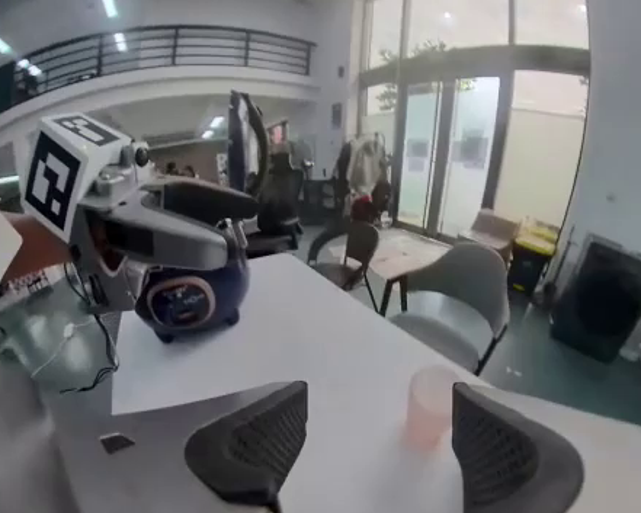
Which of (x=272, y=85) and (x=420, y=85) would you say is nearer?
(x=420, y=85)

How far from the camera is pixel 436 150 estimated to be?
3.27 m

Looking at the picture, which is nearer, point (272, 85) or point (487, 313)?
point (487, 313)

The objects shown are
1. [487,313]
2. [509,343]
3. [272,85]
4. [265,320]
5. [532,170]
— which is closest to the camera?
[265,320]

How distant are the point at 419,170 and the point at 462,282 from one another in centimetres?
337.8

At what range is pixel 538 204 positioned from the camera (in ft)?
6.90

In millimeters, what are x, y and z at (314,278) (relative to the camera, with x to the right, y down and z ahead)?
(-18, 65, 667)

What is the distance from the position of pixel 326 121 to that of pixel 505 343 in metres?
5.61

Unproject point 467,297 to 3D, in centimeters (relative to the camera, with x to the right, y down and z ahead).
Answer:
(74.6, 20.4, 96.0)

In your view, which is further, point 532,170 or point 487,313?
point 532,170

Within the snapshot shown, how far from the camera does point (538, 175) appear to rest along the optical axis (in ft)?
6.62

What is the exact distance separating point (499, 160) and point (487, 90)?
1.11 m

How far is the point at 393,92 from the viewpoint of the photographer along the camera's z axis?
368.5cm

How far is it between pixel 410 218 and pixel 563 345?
338.4cm

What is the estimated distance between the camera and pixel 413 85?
10.723 ft

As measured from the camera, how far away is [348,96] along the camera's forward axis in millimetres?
4267

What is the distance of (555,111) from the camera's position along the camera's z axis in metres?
1.58

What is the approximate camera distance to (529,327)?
1.48 meters

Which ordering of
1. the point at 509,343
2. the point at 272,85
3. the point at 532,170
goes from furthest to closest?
the point at 272,85, the point at 532,170, the point at 509,343

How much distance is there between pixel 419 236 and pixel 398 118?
232.4 centimetres

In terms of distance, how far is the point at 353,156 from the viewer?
4.05m

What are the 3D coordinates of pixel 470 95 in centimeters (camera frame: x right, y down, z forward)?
(212.5, -258.6, 252.6)

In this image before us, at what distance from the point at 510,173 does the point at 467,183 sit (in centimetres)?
72.0
